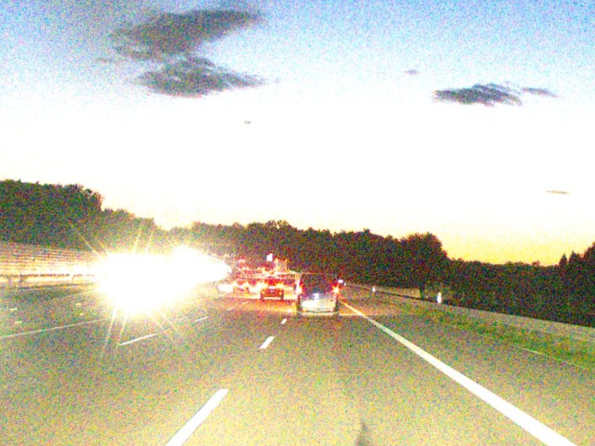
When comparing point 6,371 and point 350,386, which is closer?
point 350,386

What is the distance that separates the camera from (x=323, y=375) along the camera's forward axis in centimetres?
2021

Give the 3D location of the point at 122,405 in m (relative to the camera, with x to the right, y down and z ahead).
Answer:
(-2.21, 2.20, 14.89)

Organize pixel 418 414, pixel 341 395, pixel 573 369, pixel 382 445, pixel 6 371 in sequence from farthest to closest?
pixel 573 369 → pixel 6 371 → pixel 341 395 → pixel 418 414 → pixel 382 445

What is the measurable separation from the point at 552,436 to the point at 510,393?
5.02 meters

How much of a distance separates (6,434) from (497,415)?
5.81m

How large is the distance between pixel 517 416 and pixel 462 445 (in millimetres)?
2899

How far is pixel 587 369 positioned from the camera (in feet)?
75.5

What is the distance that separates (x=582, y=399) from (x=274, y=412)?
489 centimetres

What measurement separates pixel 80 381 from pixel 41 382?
2.44 feet

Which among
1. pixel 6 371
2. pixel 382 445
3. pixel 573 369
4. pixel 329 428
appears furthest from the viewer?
pixel 573 369

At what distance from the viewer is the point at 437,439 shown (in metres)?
12.0

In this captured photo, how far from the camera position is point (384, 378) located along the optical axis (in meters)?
19.7

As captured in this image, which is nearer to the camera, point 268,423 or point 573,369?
point 268,423

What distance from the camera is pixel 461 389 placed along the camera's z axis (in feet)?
58.8

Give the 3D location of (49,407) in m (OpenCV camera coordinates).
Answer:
(-3.05, 2.16, 14.53)

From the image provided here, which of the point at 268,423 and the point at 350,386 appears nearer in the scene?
the point at 268,423

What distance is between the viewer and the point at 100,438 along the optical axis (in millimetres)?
11693

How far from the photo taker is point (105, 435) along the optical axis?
11961 mm

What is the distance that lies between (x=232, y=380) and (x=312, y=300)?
3231 cm

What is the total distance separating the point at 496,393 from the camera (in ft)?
56.4

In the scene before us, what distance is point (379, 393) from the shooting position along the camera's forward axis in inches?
665

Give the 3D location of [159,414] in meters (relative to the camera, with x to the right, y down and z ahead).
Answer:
(-1.63, 2.16, 13.91)
